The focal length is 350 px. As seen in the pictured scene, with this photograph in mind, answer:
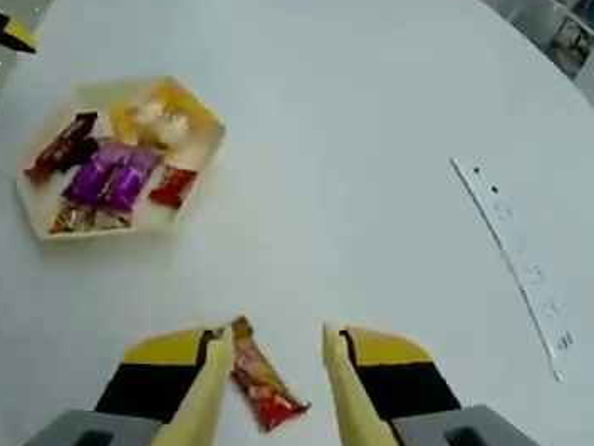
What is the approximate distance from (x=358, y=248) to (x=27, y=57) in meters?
0.547

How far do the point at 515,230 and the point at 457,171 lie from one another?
0.101m

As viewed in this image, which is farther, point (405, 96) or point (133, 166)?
point (405, 96)

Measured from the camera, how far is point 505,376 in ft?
0.862

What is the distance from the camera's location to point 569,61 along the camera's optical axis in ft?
6.814

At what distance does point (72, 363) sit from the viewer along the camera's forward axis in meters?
0.215

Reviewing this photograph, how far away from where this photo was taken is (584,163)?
1.541 ft

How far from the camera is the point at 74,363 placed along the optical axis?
216 mm

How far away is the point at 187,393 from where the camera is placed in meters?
0.074

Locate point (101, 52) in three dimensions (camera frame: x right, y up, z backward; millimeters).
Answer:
(-282, 238, -412)

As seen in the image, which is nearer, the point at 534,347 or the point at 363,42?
the point at 534,347

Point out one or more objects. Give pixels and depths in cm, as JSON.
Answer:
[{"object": "table", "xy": [369, 103], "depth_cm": 43.2}]

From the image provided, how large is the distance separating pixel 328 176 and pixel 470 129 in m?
0.246

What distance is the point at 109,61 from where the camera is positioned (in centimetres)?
40.3

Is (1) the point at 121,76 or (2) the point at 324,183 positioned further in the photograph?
(1) the point at 121,76

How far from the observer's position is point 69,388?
0.204 m

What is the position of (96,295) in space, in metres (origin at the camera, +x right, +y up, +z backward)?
(-0.158, -0.063, -0.248)

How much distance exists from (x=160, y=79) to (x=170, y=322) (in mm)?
260
